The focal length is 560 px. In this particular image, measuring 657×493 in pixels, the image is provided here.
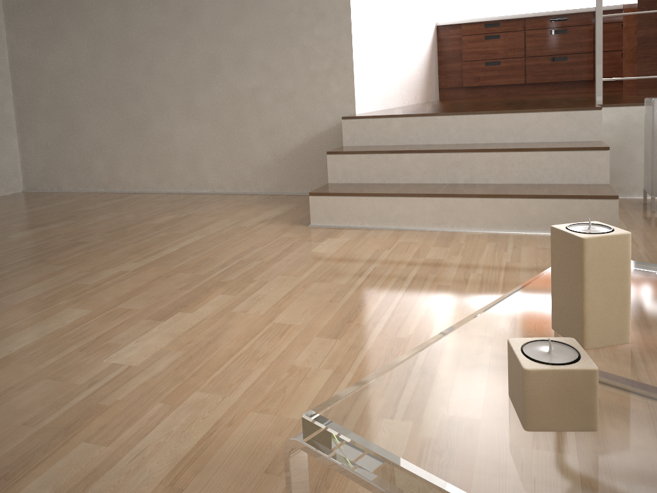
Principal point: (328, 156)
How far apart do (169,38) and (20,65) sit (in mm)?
1234

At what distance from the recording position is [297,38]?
316cm

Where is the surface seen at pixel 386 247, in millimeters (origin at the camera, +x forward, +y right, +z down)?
(2058, 213, 333)

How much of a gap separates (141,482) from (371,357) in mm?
525

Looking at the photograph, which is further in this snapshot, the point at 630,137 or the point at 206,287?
the point at 630,137

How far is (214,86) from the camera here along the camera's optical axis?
3380mm

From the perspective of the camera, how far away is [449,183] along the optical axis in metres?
2.46

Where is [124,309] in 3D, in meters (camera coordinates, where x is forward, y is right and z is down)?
(1.57, -0.57, 0.43)

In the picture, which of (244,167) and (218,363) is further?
(244,167)

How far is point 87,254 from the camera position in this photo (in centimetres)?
218

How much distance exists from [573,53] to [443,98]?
1.31 metres

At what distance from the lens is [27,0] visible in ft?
12.4

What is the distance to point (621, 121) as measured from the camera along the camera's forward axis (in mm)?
2665

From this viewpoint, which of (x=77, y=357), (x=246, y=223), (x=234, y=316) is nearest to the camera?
(x=77, y=357)

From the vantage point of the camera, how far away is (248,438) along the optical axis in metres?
0.94

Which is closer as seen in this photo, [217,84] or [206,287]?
[206,287]

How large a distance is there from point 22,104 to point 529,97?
406cm

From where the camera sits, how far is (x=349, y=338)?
1.31 m

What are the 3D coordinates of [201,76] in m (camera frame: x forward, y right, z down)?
(3.40, -0.77, -0.49)

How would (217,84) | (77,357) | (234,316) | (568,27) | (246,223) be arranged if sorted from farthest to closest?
1. (568,27)
2. (217,84)
3. (246,223)
4. (234,316)
5. (77,357)

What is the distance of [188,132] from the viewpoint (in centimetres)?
348

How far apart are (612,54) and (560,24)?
0.55m

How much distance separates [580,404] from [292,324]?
3.20 ft
